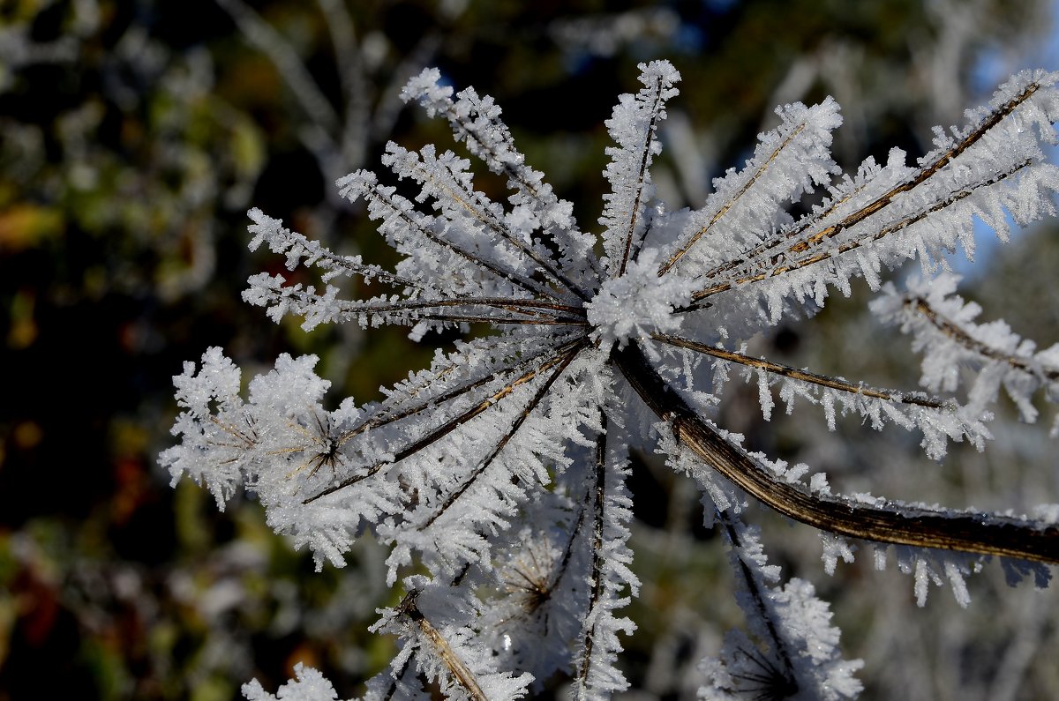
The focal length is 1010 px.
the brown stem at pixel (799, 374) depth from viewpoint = 11.8cm.
